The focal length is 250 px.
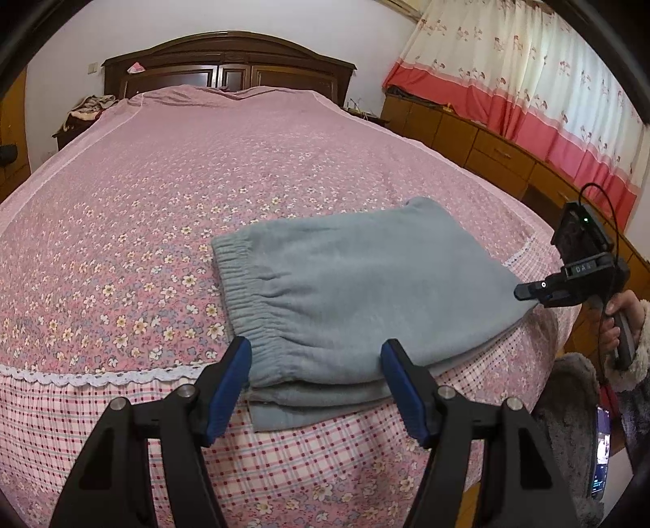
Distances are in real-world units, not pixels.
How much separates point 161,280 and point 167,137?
536 mm

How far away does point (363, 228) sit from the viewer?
0.270 metres

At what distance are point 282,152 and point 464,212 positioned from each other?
42.4 centimetres

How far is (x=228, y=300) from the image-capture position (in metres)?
0.176

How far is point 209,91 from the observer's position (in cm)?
131.9

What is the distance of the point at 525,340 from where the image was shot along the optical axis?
0.251 meters

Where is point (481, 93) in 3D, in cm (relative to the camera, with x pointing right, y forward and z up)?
(161.3, 151.1, 177.3)

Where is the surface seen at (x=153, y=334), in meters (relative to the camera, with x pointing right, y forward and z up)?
(-0.124, 0.162, -0.045)

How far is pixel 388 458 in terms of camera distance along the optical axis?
0.441 feet

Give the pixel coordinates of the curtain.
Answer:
(540, 81)

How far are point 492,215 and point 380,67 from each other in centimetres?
286.3

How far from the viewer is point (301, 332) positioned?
16.8cm

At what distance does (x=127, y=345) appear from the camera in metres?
0.148

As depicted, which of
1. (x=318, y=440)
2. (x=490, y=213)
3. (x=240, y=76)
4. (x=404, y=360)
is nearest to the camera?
(x=404, y=360)

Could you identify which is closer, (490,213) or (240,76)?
(490,213)

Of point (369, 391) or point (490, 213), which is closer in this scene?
point (369, 391)

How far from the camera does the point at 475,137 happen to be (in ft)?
5.178

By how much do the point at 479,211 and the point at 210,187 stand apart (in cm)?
58.5
